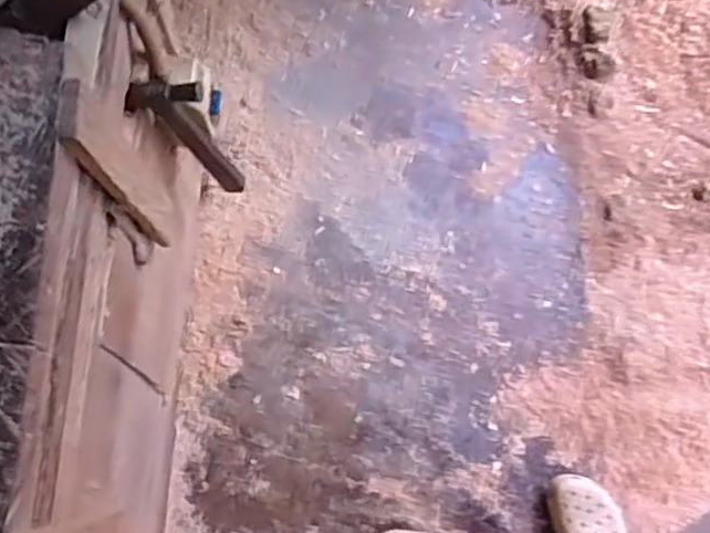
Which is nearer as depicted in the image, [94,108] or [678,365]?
[94,108]

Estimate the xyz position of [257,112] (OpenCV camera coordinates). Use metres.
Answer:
(-0.212, -0.327, 1.585)

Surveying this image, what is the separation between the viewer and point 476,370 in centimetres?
150.0

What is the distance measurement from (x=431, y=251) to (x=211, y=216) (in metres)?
0.450

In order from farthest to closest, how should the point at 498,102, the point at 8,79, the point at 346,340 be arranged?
1. the point at 498,102
2. the point at 346,340
3. the point at 8,79

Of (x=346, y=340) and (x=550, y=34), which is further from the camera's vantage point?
(x=550, y=34)

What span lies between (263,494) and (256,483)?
0.025 metres

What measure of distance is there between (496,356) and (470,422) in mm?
139

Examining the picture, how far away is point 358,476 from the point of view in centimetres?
142.6

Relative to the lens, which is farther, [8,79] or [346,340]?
[346,340]

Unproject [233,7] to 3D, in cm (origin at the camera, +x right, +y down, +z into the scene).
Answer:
(-27.4, -57.6, 165.5)

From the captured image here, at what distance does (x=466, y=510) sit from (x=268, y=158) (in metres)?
0.789

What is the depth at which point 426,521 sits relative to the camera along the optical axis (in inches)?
55.94

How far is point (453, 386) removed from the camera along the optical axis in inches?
58.58

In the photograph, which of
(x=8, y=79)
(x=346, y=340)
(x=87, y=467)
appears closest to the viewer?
(x=8, y=79)

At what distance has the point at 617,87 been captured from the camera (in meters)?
1.693

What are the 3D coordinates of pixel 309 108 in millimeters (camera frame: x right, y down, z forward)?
(-104, -338, 1617)

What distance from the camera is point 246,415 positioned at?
142.2 cm

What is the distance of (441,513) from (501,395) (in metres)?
0.250

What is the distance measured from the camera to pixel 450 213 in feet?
5.195

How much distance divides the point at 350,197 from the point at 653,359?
0.665m

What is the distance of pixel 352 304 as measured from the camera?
59.22 inches

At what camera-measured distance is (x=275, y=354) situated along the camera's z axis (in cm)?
145.6
